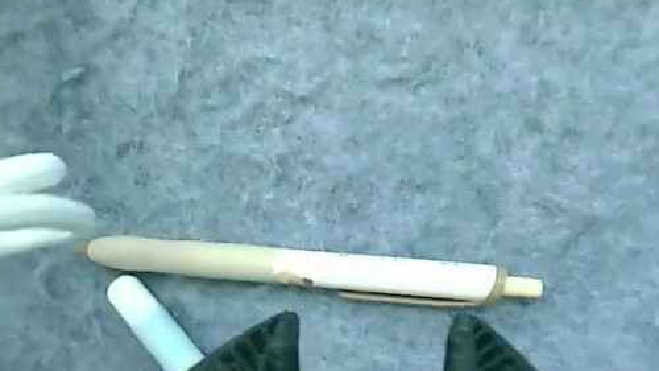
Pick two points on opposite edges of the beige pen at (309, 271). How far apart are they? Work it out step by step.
Real size ≈ 14.2 cm
Endpoints: (87, 253), (542, 291)
Apparent size = sqrt((542 - 87)^2 + (291 - 253)^2) = 457 px
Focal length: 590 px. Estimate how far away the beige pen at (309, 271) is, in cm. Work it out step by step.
Distance from the camera = focal length * real size / apparent size = 590 * 14.2 / 457 = 18.3 cm
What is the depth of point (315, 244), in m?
0.183
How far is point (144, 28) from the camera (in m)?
0.182
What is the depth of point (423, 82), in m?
0.169
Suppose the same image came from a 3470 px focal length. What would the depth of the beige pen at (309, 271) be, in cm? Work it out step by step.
Distance from the camera = focal length * real size / apparent size = 3470 * 14.2 / 457 = 107.8 cm
